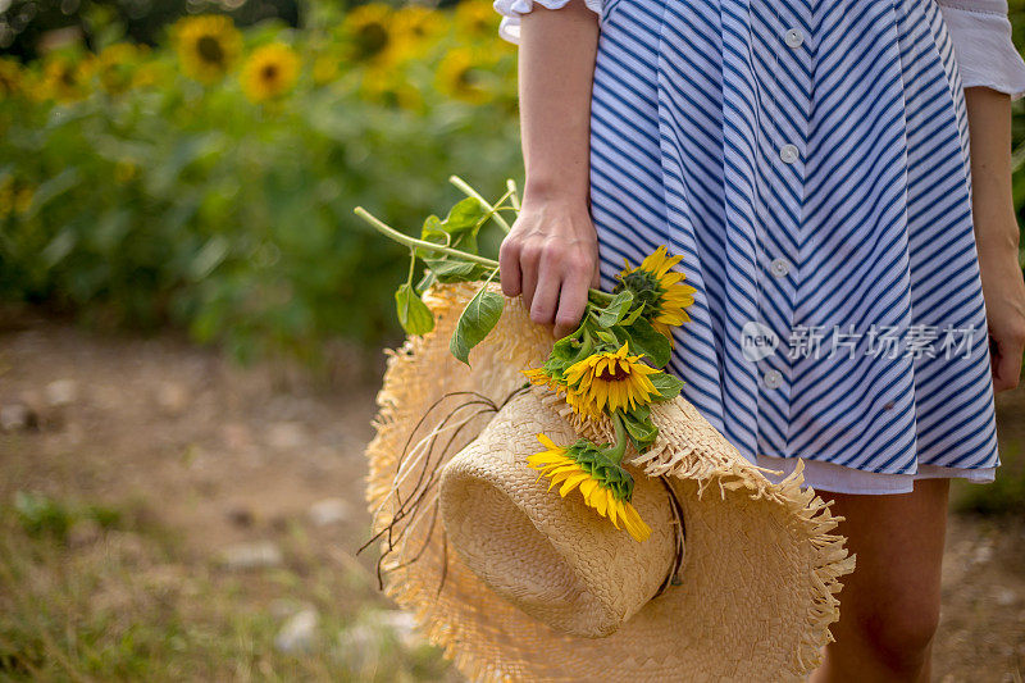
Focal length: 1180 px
Input: Width of the sunflower bouquet please.
Output: approx. 7 inches
Input: Which one is more distant from the lens: the green stem at (419, 242) or the sunflower bouquet?
Output: the green stem
